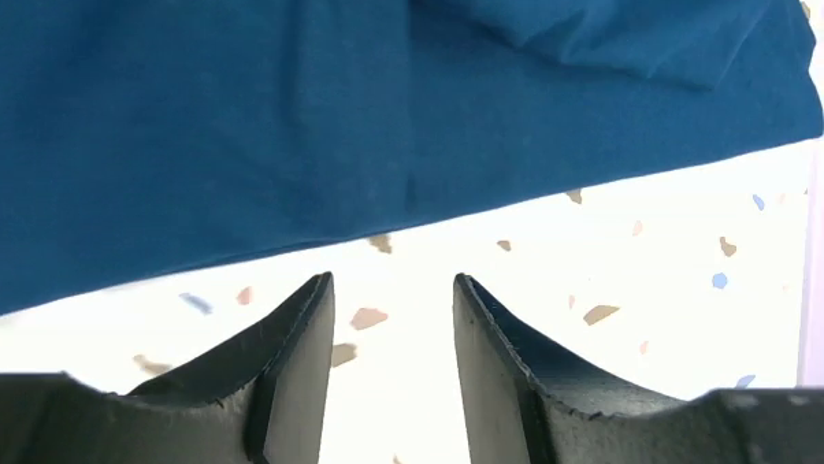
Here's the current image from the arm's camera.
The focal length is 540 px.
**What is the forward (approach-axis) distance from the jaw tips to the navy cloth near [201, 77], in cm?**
9.0 cm

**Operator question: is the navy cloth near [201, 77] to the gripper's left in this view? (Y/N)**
Y

